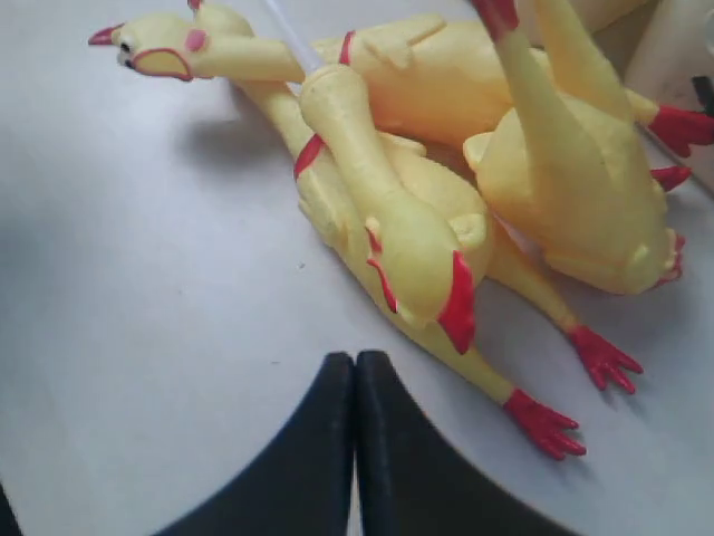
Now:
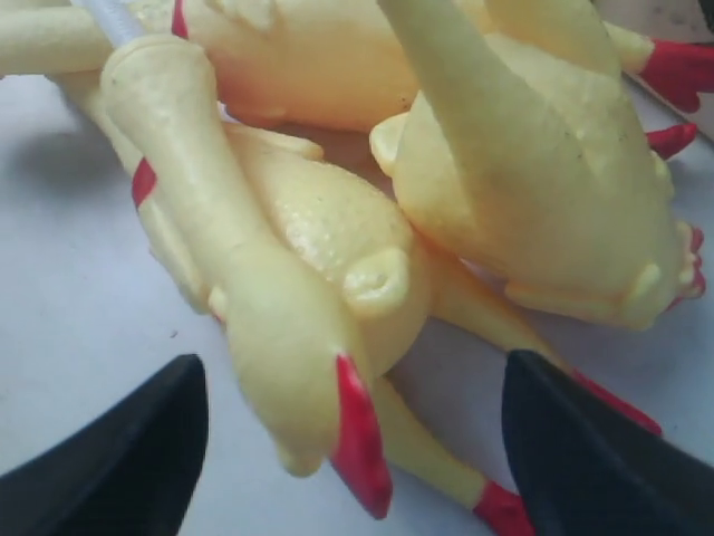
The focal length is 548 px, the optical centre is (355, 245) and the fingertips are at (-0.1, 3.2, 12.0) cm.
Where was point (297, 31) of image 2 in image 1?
[423, 72]
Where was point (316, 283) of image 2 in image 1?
[439, 215]
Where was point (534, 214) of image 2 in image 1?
[573, 196]
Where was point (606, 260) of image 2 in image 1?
[614, 236]
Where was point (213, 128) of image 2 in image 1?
[371, 125]
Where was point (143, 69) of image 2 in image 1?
[332, 84]
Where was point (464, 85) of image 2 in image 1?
[542, 111]
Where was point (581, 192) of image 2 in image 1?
[602, 187]
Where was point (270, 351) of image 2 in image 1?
[414, 246]
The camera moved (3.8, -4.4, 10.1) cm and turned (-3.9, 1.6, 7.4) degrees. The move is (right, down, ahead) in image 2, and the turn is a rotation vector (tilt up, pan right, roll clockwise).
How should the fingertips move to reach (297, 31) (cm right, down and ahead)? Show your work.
Same point in image 1: (423, 72)
Lens distortion: small
With the camera's turn undone = (423, 72) rotated by (3.9, -1.6, -7.4) degrees = (383, 24)
Parallax in x = 383 - 297 = 86 px
Pixels from centre = 383 - 355 = 28 px
Depth = (focal length * move right - pixels from centre * move ahead) / parallax = (548 * 3.8 - 28 * 10.1) / 86 = (2082.4 - 282.8) / 86 = 1799.6 / 86 = 20.9 cm
Right of the camera = (x - centre x) * depth / focal length = (297 - 355) * 20.9 / 548 = -2.2 cm
Down from the camera = (y - centre y) * depth / focal length = (31 - 245) * 20.9 / 548 = -8.2 cm
From the fingertips = (right, down, depth) - fingertips = (-2.2, -8.2, 20.9) - (-0.1, 3.2, 12.0) = (-2.1, -11.4, 8.9) cm
Is that point where the fingertips would close? no
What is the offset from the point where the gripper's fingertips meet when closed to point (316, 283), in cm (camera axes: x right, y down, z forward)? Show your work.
Same point in image 1: (439, 215)
Lens distortion: small
With the camera's turn undone = (439, 215) rotated by (3.9, -1.6, -7.4) degrees = (417, 168)
Parallax in y = 168 - 283 = -115 px
Pixels from centre = 168 - 245 = -77 px
Depth = (focal length * move down - pixels from centre * move ahead) / parallax = (548 * (-4.4) - (-77) * 10.1) / (-115) = (-2411.2 - (-777.7)) / (-115) = -1633.5 / (-115) = 14.2 cm
Right of the camera = (x - centre x) * depth / focal length = (316 - 355) * 14.2 / 548 = -1.0 cm
Down from the camera = (y - centre y) * depth / focal length = (283 - 245) * 14.2 / 548 = 1.0 cm
From the fingertips = (right, down, depth) - fingertips = (-1.0, 1.0, 14.2) - (-0.1, 3.2, 12.0) = (-0.9, -2.2, 2.2) cm
Is that point where the fingertips would close? no
